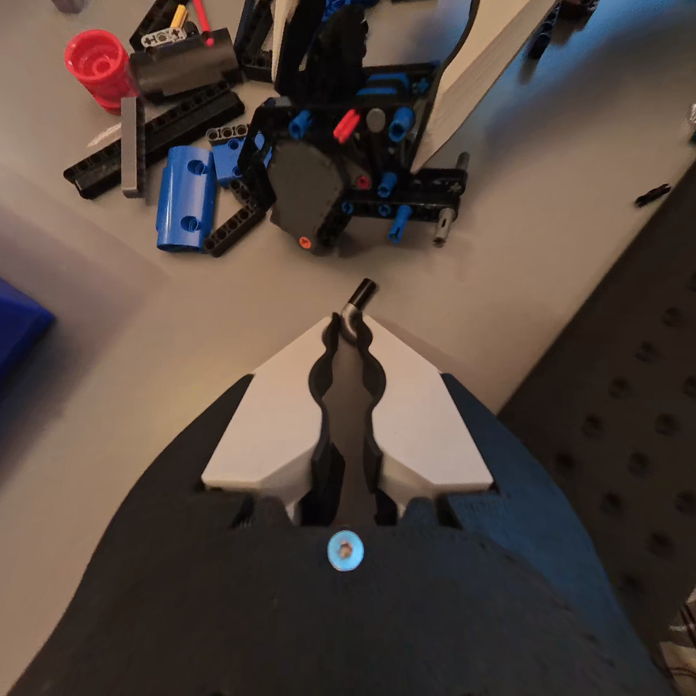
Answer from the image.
Please identify which of the surface at [485, 179] and the surface at [540, 502] is nearest the camera.

The surface at [540, 502]

the depth at the surface at [560, 28]? A rough figure will do.

0.18 m

The surface at [28, 638] is how far from the camera? A rough figure will do.

0.14 m

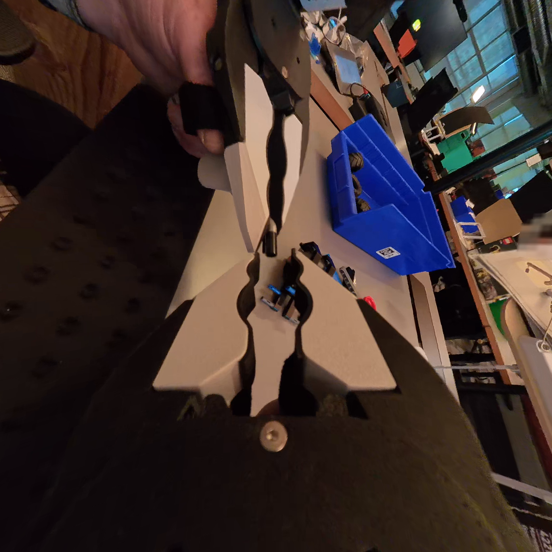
Please identify which of the surface at [356, 223] and the surface at [398, 31] is nearest the camera.

The surface at [356, 223]

the depth at the surface at [296, 45]? A rough figure will do.

0.15 m

The surface at [309, 188] is how far from the camera? A rough figure will do.

0.39 m

